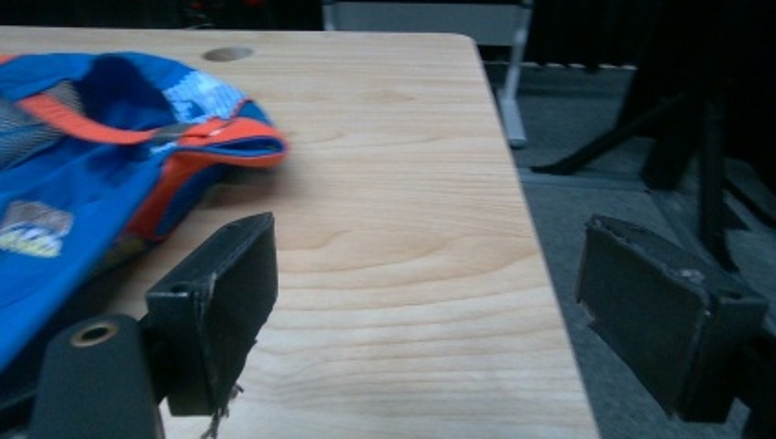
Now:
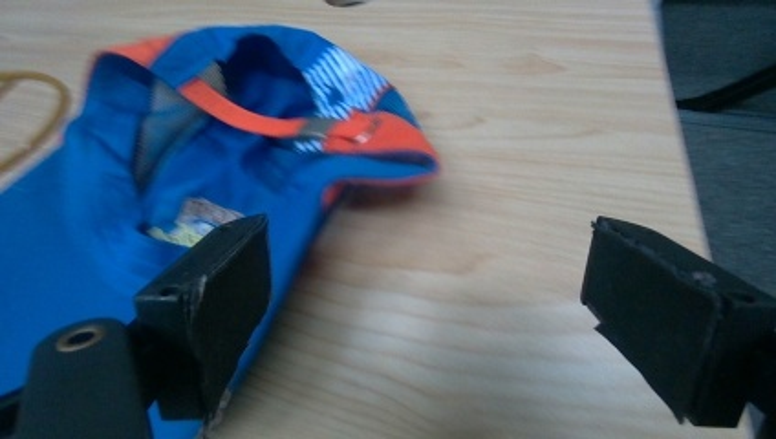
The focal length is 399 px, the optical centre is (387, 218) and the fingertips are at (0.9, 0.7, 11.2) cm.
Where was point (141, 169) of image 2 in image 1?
out of view
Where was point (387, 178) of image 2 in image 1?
[235, 158]
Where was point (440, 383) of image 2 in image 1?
[291, 341]
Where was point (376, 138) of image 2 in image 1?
[228, 130]
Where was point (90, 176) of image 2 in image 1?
out of view
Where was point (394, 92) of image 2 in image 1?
[253, 103]
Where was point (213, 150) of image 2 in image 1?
[58, 163]
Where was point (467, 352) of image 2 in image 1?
[322, 312]
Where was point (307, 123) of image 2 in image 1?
[162, 129]
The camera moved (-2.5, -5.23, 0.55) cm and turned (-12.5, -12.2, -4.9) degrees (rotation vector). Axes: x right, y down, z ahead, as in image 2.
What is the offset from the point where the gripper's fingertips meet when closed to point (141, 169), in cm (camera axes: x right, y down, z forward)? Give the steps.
In image 1: out of view, so can't triangulate
Depth ≈ 21.4 cm
Right of the camera = (x - centre x) · depth / focal length = (141 - 387) · 21.4 / 399 = -13.2 cm
Down from the camera = (y - centre y) · depth / focal length = (169 - 218) · 21.4 / 399 = -2.6 cm
Offset = (right, down, depth) - fingertips = (-13.2, -2.6, 21.4) - (0.9, 0.7, 11.2) = (-14.1, -3.3, 10.2) cm
Would the fingertips close on that exact spot? no
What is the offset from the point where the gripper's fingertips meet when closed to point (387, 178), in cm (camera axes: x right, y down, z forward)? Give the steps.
In image 1: (235, 158)
Lens distortion: small
With the camera's turn undone = (235, 158) rotated by (12.5, 12.2, 4.9) degrees = (330, 61)
Parallax in y = 61 - 178 = -117 px
Pixels from centre = 61 - 218 = -157 px
Depth = (focal length · move down - pixels from centre · move ahead) / parallax = (399 · (-5.23) - (-157) · 0.55) / (-117) = (-2086.77 - (-86.35)) / (-117) = -2000.42 / (-117) = 17.1 cm
Right of the camera = (x - centre x) · depth / focal length = (387 - 387) · 17.1 / 399 = 0.0 cm
Down from the camera = (y - centre y) · depth / focal length = (178 - 218) · 17.1 / 399 = -1.7 cm
Offset = (right, down, depth) - fingertips = (0.0, -1.7, 17.1) - (0.9, 0.7, 11.2) = (-0.9, -2.4, 5.9) cm
Would the fingertips close on that exact spot? no
